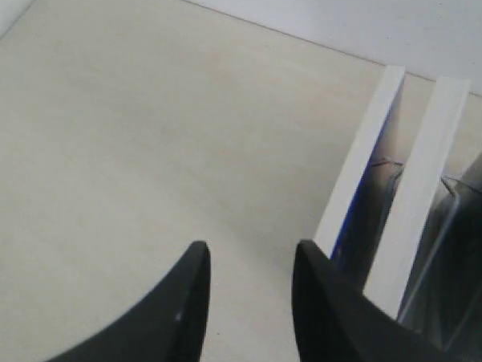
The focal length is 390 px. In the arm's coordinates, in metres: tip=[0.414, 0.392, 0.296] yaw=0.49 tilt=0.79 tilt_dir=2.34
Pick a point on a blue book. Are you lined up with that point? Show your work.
Blue book: pixel (361, 172)
Spot straight below the gripper: (328, 313)
Error right in the picture ≈ 0.037 m
Error up in the picture ≈ 0.064 m
Picture right, in the arm's axes = (cos(yaw), sin(yaw)) = (cos(0.49), sin(0.49)) = (0.882, 0.471)
Picture up, in the arm's axes = (-sin(yaw), cos(yaw)) = (-0.471, 0.882)
Move = error right · picture right + error up · picture up = 0.037 · (0.882, 0.471) + 0.064 · (-0.471, 0.882) = (0.002, 0.074) m
Target = tip + move = (0.414, 0.392) + (0.002, 0.074) = (0.416, 0.466) m
Length of the move = √(0.002² + 0.074²) = 0.074 m
Lined up (within 0.02 m)? 0.074 ≥ 0.02, so no
